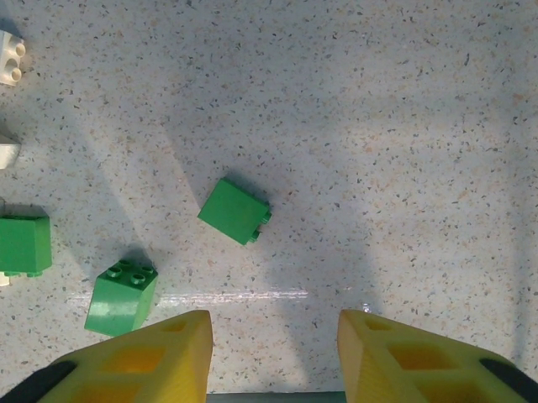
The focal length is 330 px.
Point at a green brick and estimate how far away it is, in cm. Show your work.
Position in the image: (234, 212)
Edge pixels: (209, 196), (259, 226)
Size in pixels = sqrt((259 - 209)^2 + (226 - 196)^2) = 58 px
True size ≈ 3.9 cm
Distance = focal length * true size / size in pixels = 330 * 3.9 / 58 = 22.2 cm
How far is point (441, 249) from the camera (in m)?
0.244
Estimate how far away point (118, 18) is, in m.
0.217
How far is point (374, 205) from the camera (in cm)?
23.8
